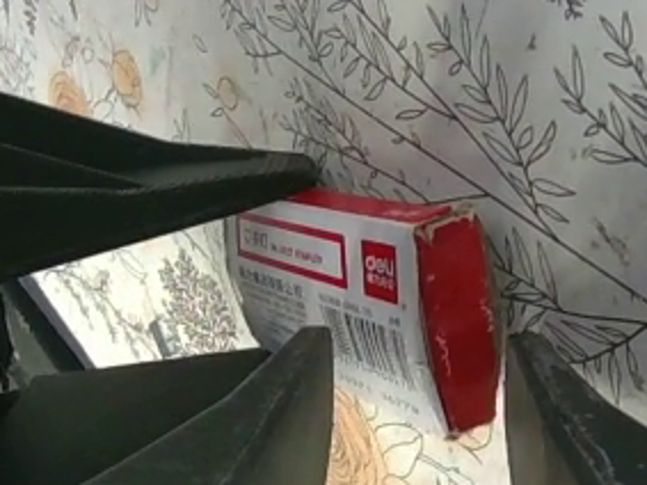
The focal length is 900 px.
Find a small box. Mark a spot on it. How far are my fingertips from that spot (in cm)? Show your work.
Where the fingertips would meet: at (417, 346), depth ≈ 14.9 cm
Small box: at (392, 275), depth ≈ 15.1 cm
Ahead = object depth - fingertip depth = 15.1 - 14.9 = 0.2 cm
Right of the fingertips ≈ -0.4 cm
Down from the fingertips ≈ -1.2 cm
Total distance = √(ahead² + right² + down²) = √(0.2² + (-0.4)² + (-1.2)²) = 1.3 cm
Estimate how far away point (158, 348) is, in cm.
30.0
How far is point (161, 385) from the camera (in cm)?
19.4
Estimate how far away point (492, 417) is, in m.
0.154
